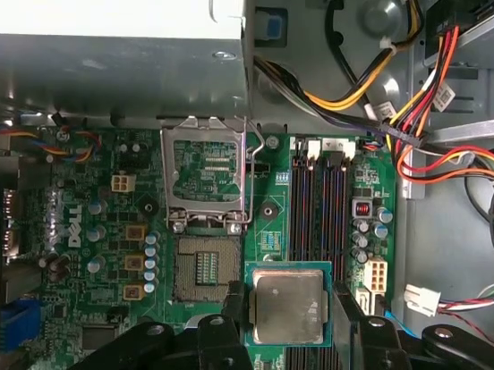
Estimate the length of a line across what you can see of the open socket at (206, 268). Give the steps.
True span ≈ 4.1 cm
Edge pixels: (206, 301), (208, 235)
Apparent span = √((208 - 206)² + (301 - 235)²) = 66 px
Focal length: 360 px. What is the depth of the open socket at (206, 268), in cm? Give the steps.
Depth = focal length × true span / apparent span = 360 × 4.1 / 66 = 22.4 cm
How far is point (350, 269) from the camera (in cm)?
22.4
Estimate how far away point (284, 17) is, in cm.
23.4
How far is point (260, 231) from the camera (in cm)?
22.3
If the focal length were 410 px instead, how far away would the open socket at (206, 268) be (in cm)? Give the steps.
Depth = focal length × true span / apparent span = 410 × 4.1 / 66 = 25.5 cm
